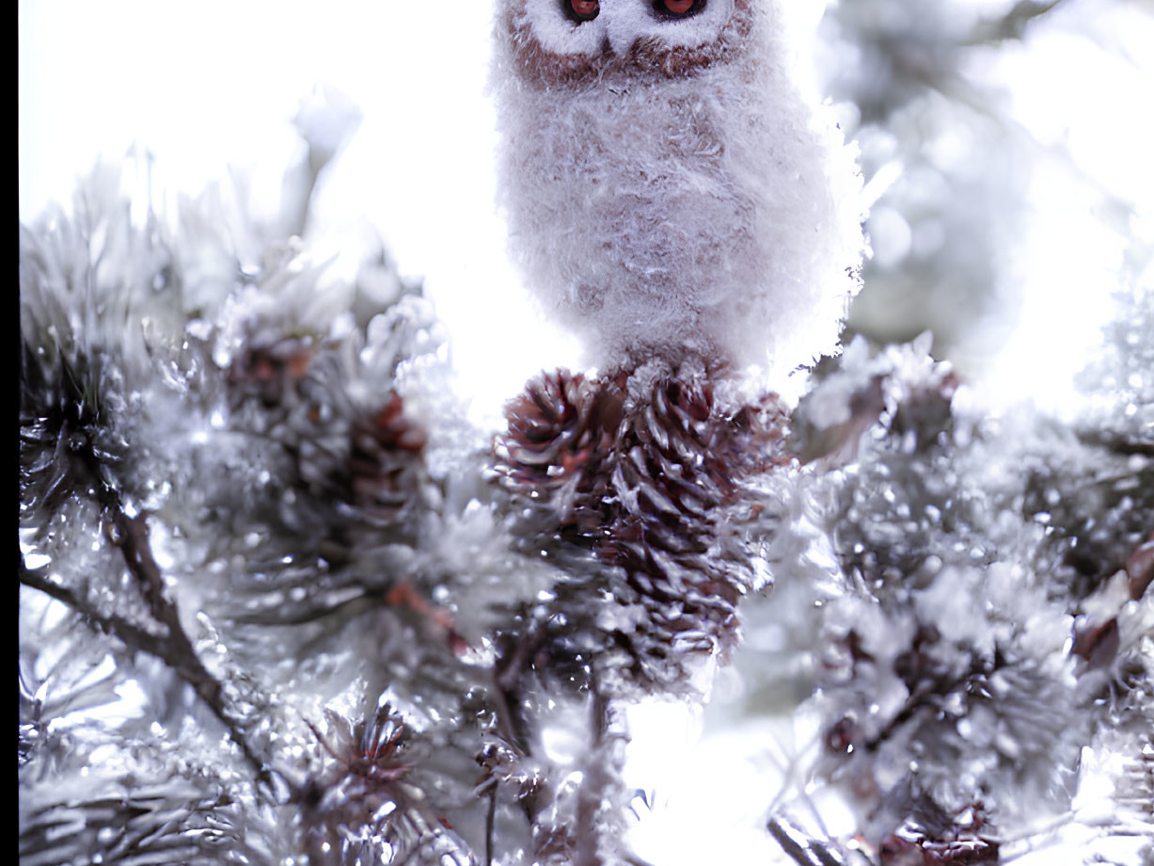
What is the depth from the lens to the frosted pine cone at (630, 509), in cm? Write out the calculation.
Edges: (650, 361), (650, 680)
Physical span parallel to the image plane: about 7.5 cm
Apparent span = 680 - 361 = 319 px
Focal length: about 3960 px
Distance = focal length * physical span / apparent span = 3960 * 7.5 / 319 = 93.1 cm
